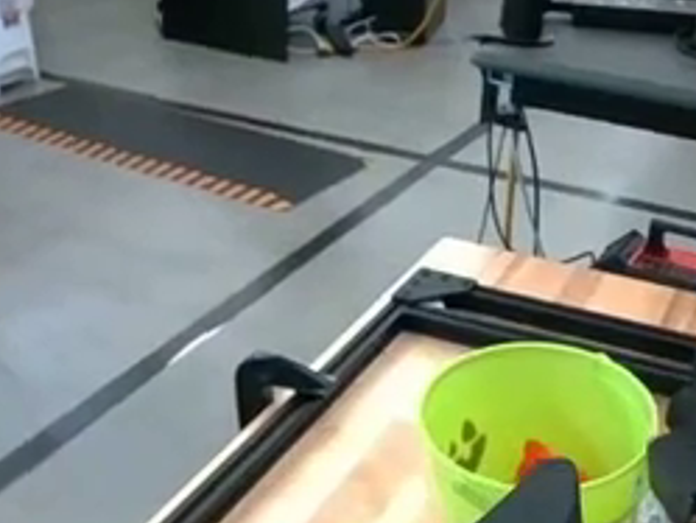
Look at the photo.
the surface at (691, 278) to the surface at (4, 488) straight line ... 1.44 meters
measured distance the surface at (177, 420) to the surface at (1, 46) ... 2.42 meters
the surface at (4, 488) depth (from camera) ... 1.99 meters
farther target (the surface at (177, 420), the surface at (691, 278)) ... the surface at (177, 420)
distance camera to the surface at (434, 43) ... 4.75 meters
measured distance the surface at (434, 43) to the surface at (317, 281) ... 2.44 meters
